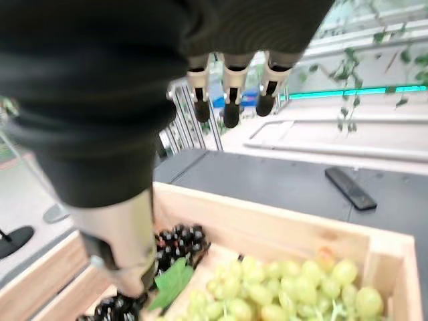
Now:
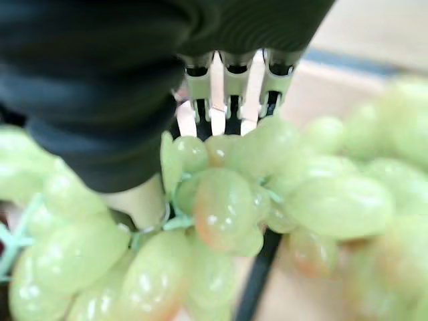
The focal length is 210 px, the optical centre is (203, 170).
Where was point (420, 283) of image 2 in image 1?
out of view
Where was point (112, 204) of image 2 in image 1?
on the gripper
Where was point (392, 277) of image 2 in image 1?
out of view
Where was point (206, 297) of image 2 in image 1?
out of view
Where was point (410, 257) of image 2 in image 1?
out of view
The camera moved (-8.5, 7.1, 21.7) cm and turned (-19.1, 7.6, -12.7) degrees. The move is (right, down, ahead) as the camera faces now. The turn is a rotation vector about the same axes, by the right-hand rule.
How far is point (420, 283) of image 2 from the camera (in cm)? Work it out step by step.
In image 1: out of view, so can't triangulate
Depth by eye ≈ 7.7 cm
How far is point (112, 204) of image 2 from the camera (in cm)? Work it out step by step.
In image 1: it moves with the camera, so can't triangulate
Depth by eye ≈ 7.4 cm
